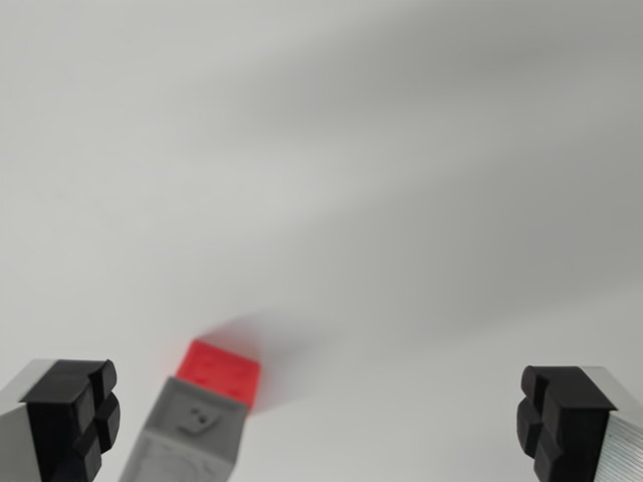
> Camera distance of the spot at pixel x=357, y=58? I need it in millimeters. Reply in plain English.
The range from the camera to the spot at pixel x=357, y=58 is 319mm.
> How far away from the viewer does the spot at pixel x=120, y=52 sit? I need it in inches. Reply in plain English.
Looking through the camera, the spot at pixel x=120, y=52 is about 12.4in away.
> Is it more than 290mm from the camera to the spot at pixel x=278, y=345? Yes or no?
yes
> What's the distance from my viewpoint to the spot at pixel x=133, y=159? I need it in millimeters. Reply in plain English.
In camera coordinates, the spot at pixel x=133, y=159 has a depth of 334mm.
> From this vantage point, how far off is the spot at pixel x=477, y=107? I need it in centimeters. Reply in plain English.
The camera is separated from the spot at pixel x=477, y=107 by 32.9cm.
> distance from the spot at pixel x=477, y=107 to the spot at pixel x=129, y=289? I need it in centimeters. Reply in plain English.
From the spot at pixel x=477, y=107 to the spot at pixel x=129, y=289 it is 26.7cm.
